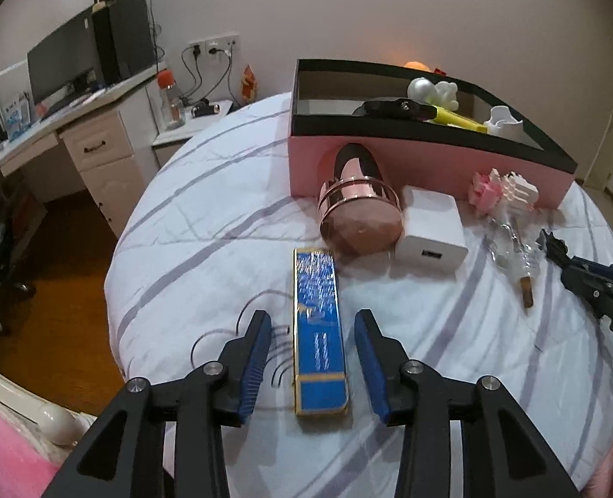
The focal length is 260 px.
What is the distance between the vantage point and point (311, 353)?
0.098 m

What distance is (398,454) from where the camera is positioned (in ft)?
0.248

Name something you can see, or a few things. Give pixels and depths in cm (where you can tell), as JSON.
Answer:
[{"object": "pink box", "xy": [424, 169], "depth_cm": 16.1}, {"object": "rose-gold cup", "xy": [359, 212], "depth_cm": 12.5}, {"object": "white charger block", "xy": [430, 229], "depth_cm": 13.0}, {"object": "desk", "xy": [93, 139]}]

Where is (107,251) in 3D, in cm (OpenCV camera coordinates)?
(-100.8, 1.3, 106.4)

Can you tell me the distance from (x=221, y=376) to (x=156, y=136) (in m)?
1.143

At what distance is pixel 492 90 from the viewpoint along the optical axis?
1.098 meters

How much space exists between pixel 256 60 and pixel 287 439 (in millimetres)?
1328

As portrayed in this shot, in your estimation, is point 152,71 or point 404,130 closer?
point 404,130

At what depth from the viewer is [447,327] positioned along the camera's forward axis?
11.2cm

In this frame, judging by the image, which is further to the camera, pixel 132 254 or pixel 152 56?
pixel 152 56

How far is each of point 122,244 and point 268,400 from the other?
142mm

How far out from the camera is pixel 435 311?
11.9 cm

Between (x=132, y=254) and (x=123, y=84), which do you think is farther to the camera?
(x=123, y=84)

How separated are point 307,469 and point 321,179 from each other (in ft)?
0.507

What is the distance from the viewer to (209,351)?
105 mm

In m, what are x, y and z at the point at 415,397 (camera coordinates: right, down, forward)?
(0.032, 0.043, 0.064)

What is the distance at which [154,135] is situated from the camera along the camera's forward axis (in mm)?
890

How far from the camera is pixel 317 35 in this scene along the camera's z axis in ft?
3.002
